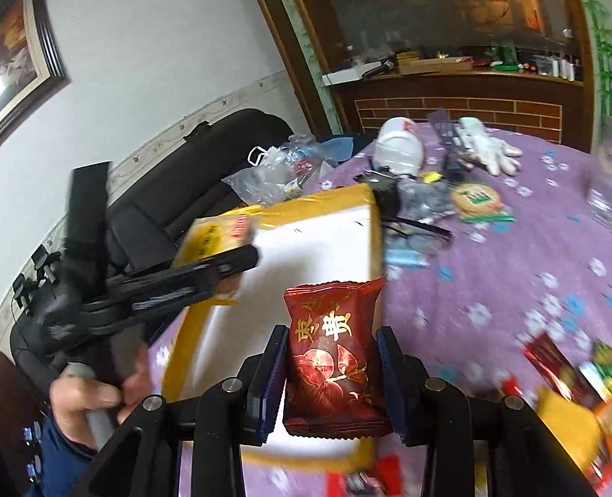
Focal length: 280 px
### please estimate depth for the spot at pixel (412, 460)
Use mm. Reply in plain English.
The spot at pixel (412, 460) is at a depth of 149mm.

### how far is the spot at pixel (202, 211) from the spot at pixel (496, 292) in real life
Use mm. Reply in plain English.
The spot at pixel (496, 292) and the spot at pixel (202, 211) sit about 1152mm from each other.

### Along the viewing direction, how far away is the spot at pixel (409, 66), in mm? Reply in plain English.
The spot at pixel (409, 66) appears at a camera distance of 910mm.

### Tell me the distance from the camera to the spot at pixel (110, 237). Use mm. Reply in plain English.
Measured from the camera, the spot at pixel (110, 237) is 916mm away.

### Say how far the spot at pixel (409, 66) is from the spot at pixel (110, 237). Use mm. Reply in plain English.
Between the spot at pixel (409, 66) and the spot at pixel (110, 237), the distance is 1413mm.

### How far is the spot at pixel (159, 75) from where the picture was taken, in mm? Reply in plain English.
The spot at pixel (159, 75) lies at roughly 1071mm from the camera.

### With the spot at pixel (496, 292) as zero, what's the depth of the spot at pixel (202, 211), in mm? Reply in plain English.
Along the optical axis, the spot at pixel (202, 211) is offset behind the spot at pixel (496, 292) by 922mm.

